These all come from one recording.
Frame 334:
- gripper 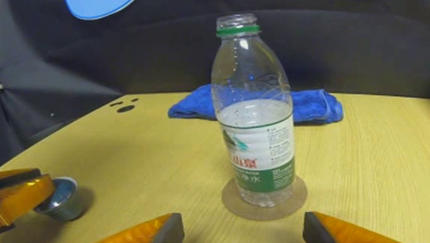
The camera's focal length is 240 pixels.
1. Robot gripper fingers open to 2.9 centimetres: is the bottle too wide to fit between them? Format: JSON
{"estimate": true}
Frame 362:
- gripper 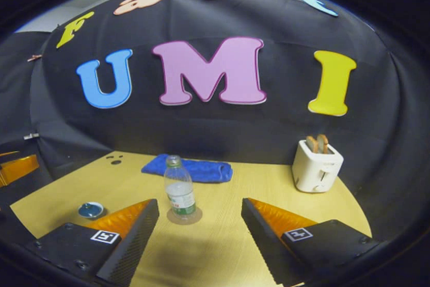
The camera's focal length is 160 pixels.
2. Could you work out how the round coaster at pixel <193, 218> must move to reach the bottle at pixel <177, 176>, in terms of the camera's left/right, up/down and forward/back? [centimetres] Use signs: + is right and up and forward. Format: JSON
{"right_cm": -3.0, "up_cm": 15.4, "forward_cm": -7.4}
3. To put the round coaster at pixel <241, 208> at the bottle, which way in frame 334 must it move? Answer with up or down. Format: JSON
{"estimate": "up"}
